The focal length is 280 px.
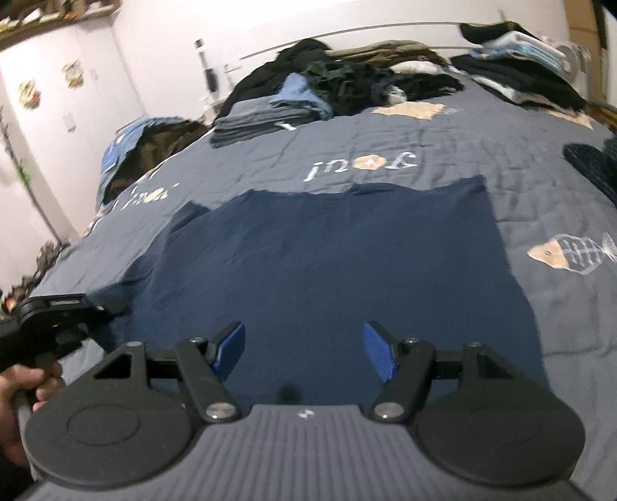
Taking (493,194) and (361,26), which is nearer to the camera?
(493,194)

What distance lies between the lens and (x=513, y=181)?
331 mm

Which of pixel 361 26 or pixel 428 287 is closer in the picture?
pixel 428 287

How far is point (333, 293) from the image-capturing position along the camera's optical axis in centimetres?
26.1

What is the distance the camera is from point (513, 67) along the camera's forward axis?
564 mm

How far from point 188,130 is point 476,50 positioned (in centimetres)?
139.8

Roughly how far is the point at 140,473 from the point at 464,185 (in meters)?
0.380

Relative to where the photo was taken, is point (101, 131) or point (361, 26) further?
point (101, 131)

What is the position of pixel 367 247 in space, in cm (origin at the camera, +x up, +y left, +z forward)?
(1.0, -6.4, 28.8)

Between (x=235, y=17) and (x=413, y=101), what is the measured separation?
4.903 ft

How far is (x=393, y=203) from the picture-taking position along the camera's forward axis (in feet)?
1.044

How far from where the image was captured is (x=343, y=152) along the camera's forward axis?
53.7 centimetres

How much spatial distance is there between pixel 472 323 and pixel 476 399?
174 millimetres

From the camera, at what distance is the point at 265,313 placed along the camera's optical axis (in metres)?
0.263

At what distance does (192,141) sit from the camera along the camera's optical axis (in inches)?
48.32

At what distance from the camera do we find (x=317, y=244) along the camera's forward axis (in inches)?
12.35

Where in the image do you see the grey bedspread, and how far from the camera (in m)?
(520, 185), 0.319 m

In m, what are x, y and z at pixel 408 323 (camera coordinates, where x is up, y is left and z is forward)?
(-0.053, -0.083, 0.215)
